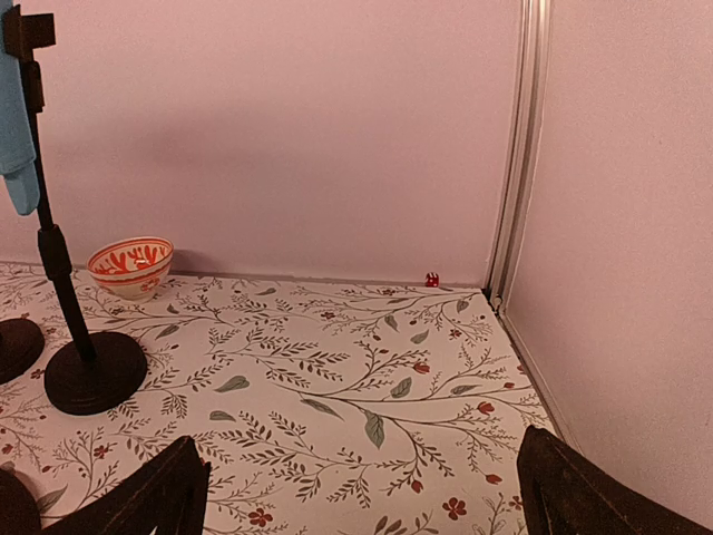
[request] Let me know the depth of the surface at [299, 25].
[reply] Somewhere near 39.5 centimetres.
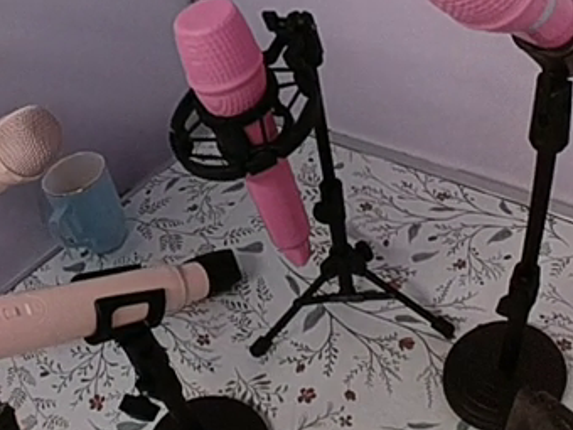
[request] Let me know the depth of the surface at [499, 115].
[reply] Somewhere near 62.6 centimetres.
